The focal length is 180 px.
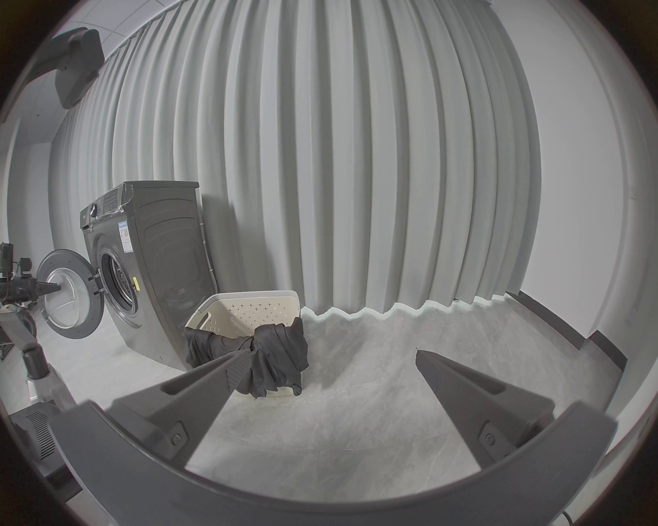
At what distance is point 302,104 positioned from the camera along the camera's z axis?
2.310ft

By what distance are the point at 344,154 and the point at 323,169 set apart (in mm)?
133

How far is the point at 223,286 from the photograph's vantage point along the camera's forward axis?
101.3cm

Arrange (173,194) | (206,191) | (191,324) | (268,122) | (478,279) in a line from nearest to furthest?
(191,324)
(173,194)
(268,122)
(206,191)
(478,279)

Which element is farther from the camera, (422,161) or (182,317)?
(422,161)

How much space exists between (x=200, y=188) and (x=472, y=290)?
72.90 inches

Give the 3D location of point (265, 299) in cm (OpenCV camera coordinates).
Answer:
(-26.6, 15.3, 70.4)

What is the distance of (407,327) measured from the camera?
97.5 cm

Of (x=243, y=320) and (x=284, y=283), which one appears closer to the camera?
(x=243, y=320)

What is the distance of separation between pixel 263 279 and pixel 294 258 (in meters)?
0.260

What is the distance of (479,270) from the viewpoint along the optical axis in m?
0.974

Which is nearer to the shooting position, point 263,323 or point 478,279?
point 263,323

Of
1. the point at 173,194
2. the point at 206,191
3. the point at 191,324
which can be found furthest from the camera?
the point at 206,191

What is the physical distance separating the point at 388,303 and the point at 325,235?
0.571 m

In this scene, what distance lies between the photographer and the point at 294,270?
3.337 ft

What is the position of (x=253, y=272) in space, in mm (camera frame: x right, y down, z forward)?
(-452, 60, 1015)

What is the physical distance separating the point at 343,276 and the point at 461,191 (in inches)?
33.11

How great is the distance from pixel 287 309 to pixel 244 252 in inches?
18.02

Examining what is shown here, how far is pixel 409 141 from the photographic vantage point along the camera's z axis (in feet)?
2.625

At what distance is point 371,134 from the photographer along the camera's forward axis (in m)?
0.788

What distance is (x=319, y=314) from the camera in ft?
3.574

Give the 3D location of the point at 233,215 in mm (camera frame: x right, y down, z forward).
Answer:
(-541, -265, 914)

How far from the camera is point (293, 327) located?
19.14 inches
